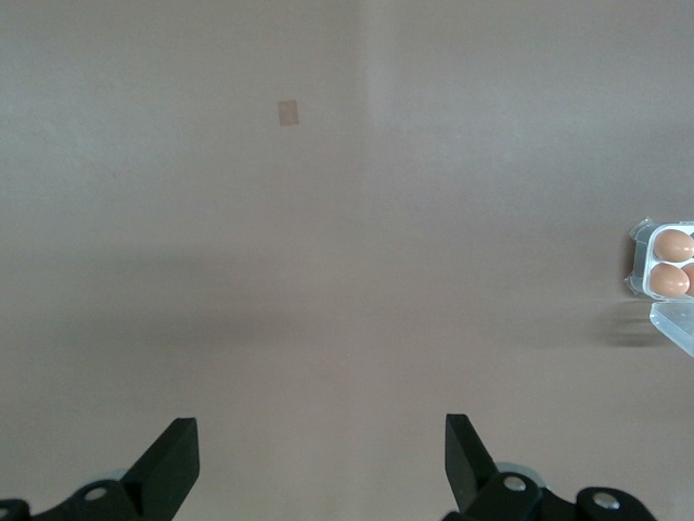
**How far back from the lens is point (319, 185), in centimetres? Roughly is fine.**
About 54 cm from the camera.

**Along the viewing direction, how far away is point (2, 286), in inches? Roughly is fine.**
Point (2, 286) sits about 22 in away.

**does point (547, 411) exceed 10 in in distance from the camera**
yep

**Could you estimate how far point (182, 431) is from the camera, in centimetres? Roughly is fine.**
14 cm from the camera.

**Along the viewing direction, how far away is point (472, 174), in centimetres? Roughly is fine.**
That's 54 cm.

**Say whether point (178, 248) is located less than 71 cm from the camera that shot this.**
yep

